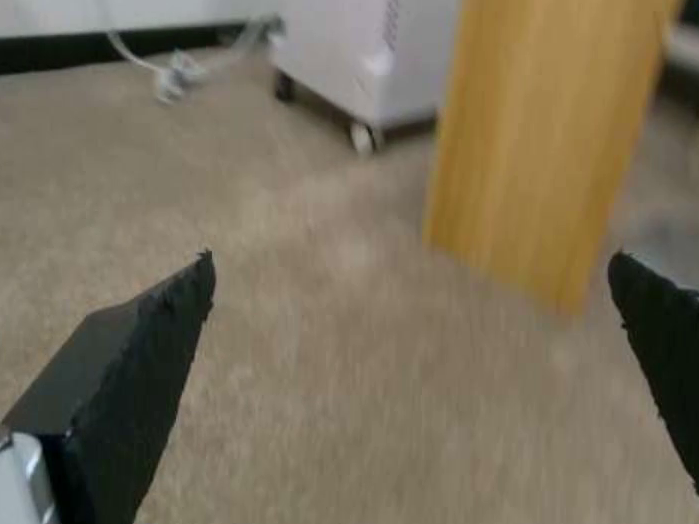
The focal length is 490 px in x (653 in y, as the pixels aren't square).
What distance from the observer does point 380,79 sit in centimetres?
88.6

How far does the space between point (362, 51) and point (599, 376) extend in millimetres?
578

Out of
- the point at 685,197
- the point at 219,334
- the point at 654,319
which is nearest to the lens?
the point at 654,319

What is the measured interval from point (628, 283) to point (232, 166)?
78.7 centimetres

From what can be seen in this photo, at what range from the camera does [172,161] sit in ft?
2.706

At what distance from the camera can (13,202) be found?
2.210 feet

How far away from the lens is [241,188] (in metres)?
0.789

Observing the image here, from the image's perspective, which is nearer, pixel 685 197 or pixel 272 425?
pixel 272 425

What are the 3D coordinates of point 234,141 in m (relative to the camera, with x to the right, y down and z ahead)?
(-0.212, -0.168, 0.919)

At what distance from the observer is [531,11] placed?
22.19 inches

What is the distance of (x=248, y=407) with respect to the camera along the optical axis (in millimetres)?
478

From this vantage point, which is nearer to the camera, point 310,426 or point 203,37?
point 310,426

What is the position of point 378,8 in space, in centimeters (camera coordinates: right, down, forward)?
(5.2, -33.1, 84.6)

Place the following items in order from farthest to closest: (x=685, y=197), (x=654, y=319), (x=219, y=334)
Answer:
(x=685, y=197) > (x=219, y=334) > (x=654, y=319)

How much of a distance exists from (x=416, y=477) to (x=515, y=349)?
215 mm

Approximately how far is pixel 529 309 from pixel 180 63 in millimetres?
850

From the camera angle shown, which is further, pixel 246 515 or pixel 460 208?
pixel 460 208

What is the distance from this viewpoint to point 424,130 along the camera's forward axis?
108.8cm

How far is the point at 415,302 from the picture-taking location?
63.3 cm

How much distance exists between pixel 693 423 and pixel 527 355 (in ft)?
1.707

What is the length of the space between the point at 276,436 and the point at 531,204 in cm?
39.5

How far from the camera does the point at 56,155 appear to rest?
0.785 metres

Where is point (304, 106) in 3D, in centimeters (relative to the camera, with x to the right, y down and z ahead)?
(-9.9, -26.3, 110.3)
